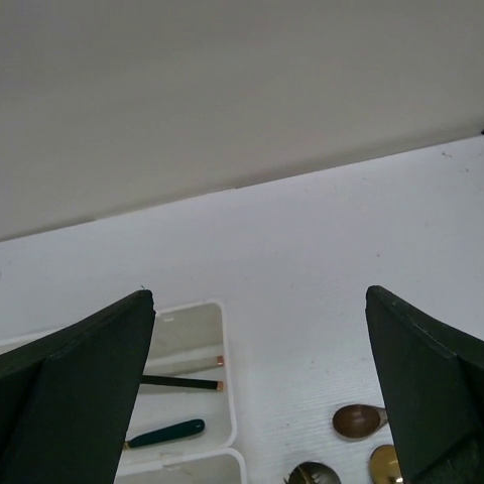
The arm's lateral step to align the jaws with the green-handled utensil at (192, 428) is 3.1 in left.
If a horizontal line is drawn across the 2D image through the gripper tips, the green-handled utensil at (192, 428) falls below it.
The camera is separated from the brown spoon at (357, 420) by 15.5 in.
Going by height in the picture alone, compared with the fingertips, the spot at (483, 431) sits lower.
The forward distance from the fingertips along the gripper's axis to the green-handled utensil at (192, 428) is 1.5 in.
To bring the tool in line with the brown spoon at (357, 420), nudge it right.
